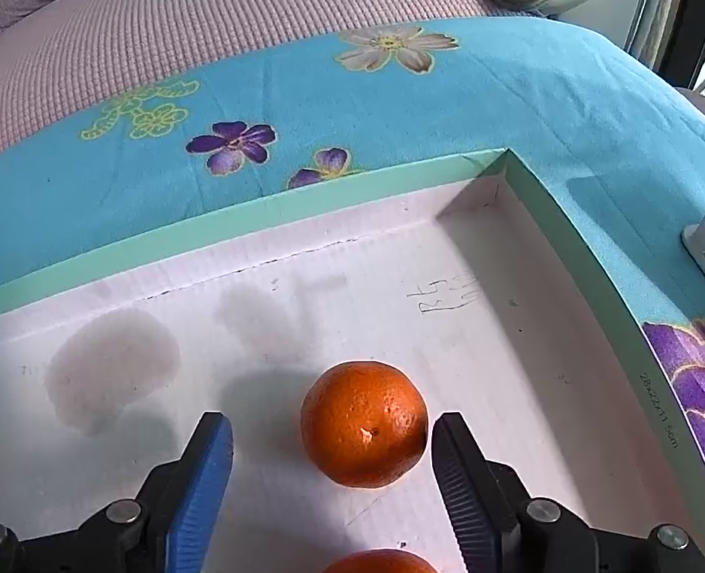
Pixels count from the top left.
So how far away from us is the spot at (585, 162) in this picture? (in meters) 0.209 m
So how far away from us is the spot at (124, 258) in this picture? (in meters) 0.158 m
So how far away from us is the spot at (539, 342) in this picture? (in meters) 0.156 m
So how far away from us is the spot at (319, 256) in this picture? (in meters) 0.181 m
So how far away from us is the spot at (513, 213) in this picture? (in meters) 0.178 m
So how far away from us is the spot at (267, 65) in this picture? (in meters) 0.272 m
